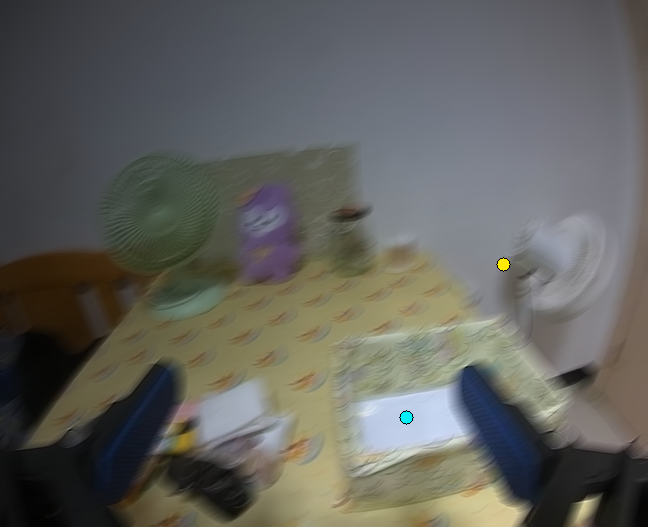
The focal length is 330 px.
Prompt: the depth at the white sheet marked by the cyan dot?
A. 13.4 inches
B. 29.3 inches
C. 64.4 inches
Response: A

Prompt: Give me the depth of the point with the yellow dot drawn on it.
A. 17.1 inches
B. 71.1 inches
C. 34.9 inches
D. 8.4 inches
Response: C

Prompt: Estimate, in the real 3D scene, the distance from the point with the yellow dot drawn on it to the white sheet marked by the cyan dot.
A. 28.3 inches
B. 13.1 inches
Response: A

